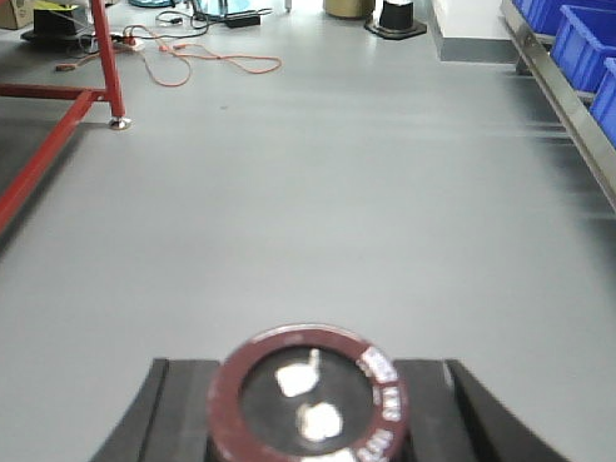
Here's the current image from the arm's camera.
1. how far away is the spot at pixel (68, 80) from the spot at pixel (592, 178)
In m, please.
2.0
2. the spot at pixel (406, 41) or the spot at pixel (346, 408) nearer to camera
spot at pixel (346, 408)
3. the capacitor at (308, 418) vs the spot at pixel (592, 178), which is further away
spot at pixel (592, 178)
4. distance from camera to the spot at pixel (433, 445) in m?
0.1
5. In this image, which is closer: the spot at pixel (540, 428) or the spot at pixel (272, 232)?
spot at pixel (540, 428)
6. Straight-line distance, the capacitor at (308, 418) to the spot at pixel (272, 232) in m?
1.8
